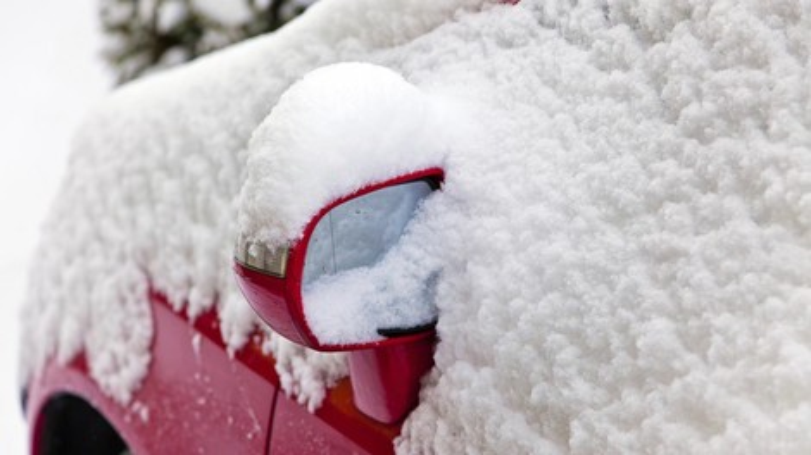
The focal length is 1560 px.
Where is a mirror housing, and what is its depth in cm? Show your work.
Pixel: (366, 361)
Opposite edges: (240, 242), (416, 404)
Size in the image = sqrt((416 - 240)^2 + (404 - 242)^2) = 239 px
Real size: about 22.8 cm
Depth = focal length * real size / size in the image = 1560 * 22.8 / 239 = 148.8 cm
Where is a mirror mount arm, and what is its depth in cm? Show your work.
Pixel: (390, 376)
Opposite edges: (359, 409), (433, 331)
Size in the image = sqrt((433 - 359)^2 + (409 - 331)^2) = 108 px
Real size: about 10.4 cm
Depth = focal length * real size / size in the image = 1560 * 10.4 / 108 = 150.2 cm
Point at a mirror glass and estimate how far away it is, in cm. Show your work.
Pixel: (370, 269)
Opposite edges: (342, 343), (404, 183)
Size in the image = sqrt((404 - 342)^2 + (343 - 183)^2) = 172 px
Real size: about 16.3 cm
Depth = focal length * real size / size in the image = 1560 * 16.3 / 172 = 147.8 cm
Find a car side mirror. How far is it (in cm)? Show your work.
Pixel: (345, 292)
Opposite edges: (325, 207), (394, 421)
Size in the image = sqrt((394 - 325)^2 + (421 - 207)^2) = 225 px
Real size: about 21.3 cm
Depth = focal length * real size / size in the image = 1560 * 21.3 / 225 = 147.7 cm
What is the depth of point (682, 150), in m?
1.351
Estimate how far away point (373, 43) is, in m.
1.699
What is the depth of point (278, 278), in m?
1.417
